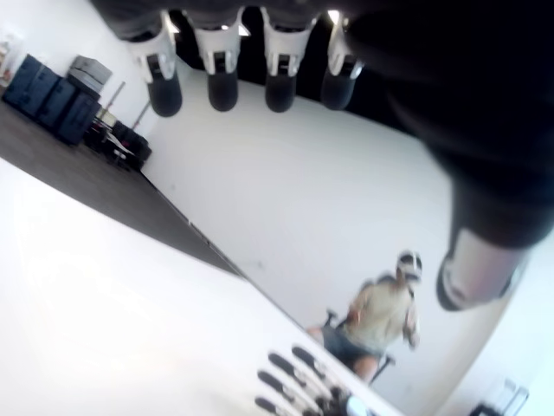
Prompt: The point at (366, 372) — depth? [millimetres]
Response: Roughly 2329mm

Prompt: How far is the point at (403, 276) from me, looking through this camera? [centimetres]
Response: Roughly 277.0cm

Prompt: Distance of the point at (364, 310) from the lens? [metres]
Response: Roughly 2.705m

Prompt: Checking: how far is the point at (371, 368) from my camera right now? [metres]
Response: Roughly 2.360m

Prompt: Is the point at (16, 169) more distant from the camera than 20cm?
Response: Yes

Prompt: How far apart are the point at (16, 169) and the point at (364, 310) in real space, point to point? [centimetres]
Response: Roughly 265.3cm

